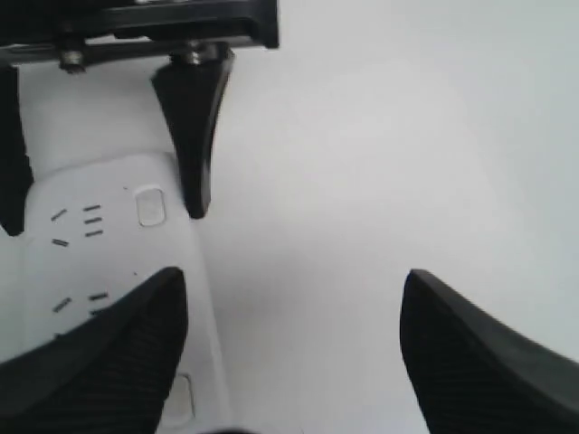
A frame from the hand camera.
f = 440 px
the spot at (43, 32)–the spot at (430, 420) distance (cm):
15.7
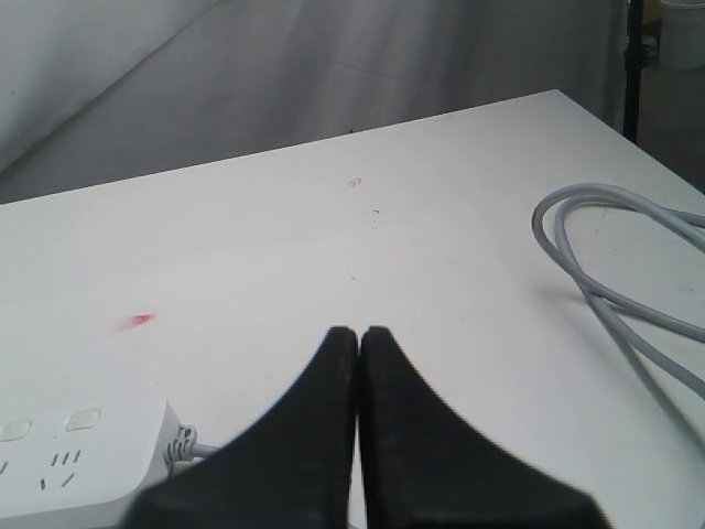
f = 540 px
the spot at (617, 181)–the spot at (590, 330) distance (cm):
19.6
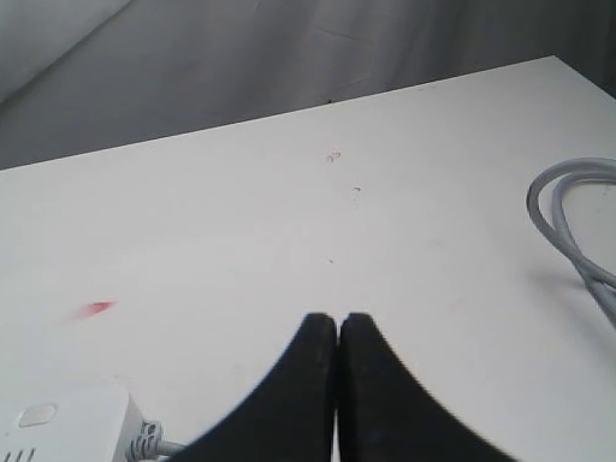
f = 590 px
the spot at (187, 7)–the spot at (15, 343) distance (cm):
59.7
